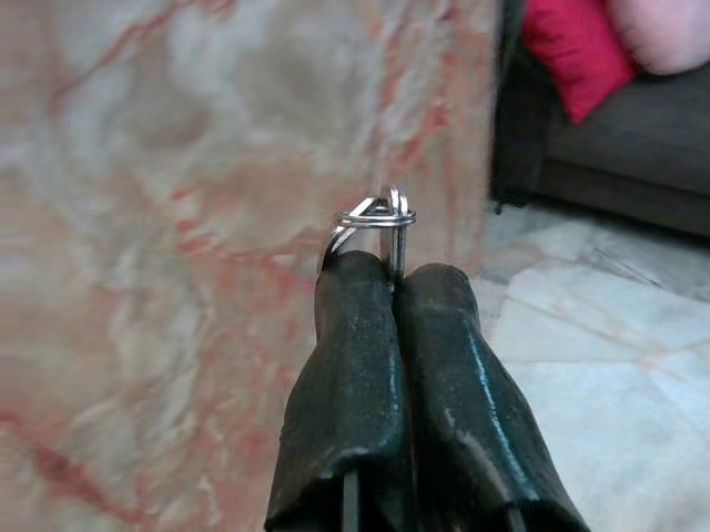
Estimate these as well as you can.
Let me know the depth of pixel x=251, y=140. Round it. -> 14 inches
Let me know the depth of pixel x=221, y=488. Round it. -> 18 inches
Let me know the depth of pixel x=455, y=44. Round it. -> 22 inches
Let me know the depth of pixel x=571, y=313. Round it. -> 45 inches
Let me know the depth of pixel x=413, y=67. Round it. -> 20 inches
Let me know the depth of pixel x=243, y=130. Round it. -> 13 inches
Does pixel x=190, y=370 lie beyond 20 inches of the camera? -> no
